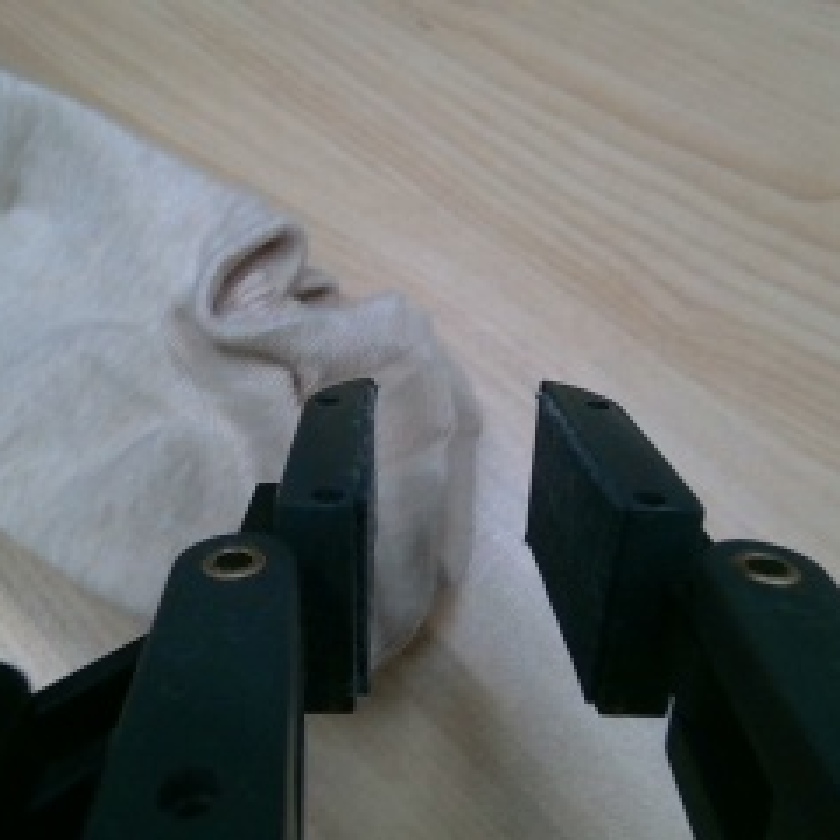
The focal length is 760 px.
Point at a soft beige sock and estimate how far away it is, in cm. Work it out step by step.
Pixel: (71, 313)
Opposite edges: (2, 531), (230, 190)
Size in pixels = sqrt((230 - 2)^2 + (531 - 190)^2) = 410 px
Real size: about 8.5 cm
Distance from the camera = focal length * real size / size in pixels = 760 * 8.5 / 410 = 15.8 cm
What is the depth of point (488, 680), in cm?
12.6
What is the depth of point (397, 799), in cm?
11.5
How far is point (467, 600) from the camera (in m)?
0.13
